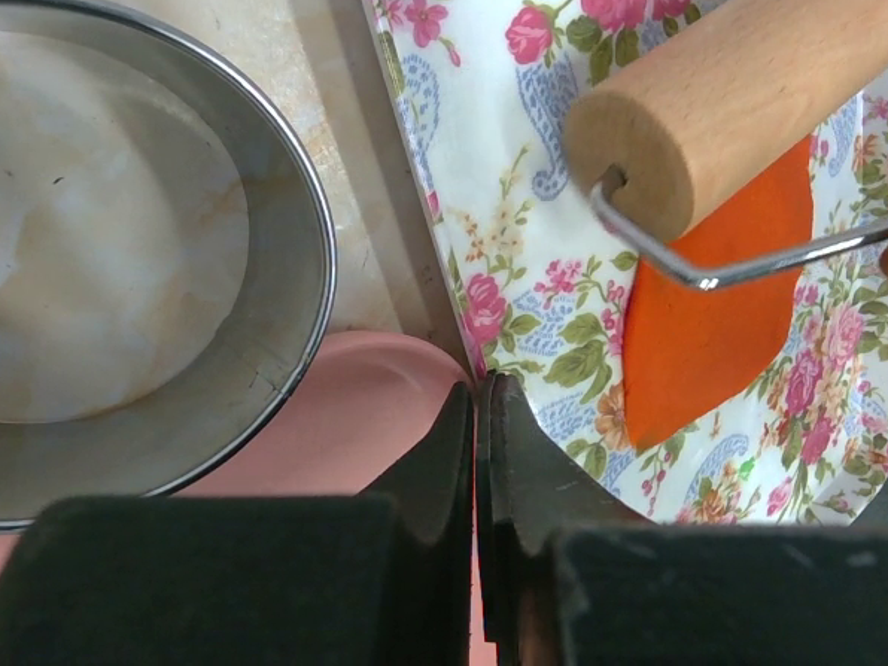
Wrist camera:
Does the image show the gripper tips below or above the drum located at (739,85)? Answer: below
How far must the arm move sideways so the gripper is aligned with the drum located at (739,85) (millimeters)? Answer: right: 54
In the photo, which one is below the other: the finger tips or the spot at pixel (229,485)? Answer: the spot at pixel (229,485)
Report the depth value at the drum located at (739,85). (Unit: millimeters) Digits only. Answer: 136
